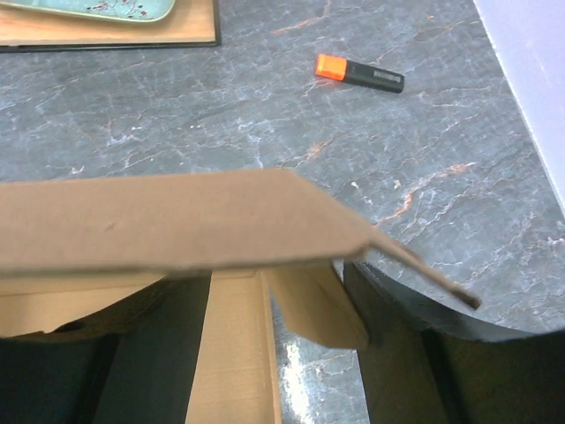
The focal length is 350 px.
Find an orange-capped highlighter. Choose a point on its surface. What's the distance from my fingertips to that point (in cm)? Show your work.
Where the fingertips would meet: at (276, 261), depth ≈ 14.9 cm
Orange-capped highlighter: at (342, 70), depth ≈ 39.6 cm
Ahead = object depth − fingertip depth = 39.6 − 14.9 = 24.7 cm
Right of the fingertips ≈ 7.2 cm
Down from the fingertips ≈ -18.5 cm
Straight-line distance = √(ahead² + right² + down²) = √(24.7² + 7.2² + (-18.5)²) = 31.7 cm
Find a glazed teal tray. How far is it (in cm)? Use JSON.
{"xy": [116, 13], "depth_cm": 37.6}
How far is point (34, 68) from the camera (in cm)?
37.5
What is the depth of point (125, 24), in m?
0.385
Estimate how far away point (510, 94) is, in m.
0.430
